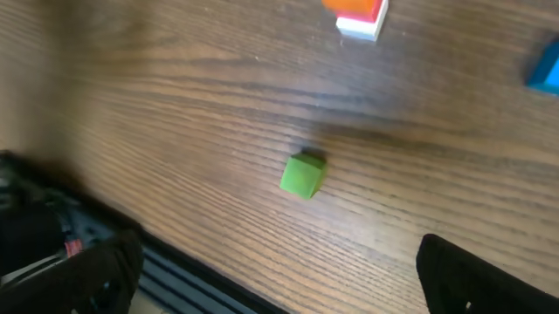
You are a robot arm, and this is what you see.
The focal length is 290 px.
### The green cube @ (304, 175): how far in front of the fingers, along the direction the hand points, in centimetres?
~10.8 centimetres

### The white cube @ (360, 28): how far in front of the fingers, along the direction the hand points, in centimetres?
~13.4 centimetres

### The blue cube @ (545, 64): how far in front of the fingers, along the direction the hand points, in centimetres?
~9.8 centimetres

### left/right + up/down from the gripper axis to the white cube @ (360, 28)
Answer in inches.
2.0 inches right, then 2.4 inches up

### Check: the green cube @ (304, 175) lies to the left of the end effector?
No

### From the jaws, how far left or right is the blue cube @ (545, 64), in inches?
5.9 inches right

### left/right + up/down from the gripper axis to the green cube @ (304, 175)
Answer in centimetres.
1.7 centimetres right, then 3.7 centimetres down

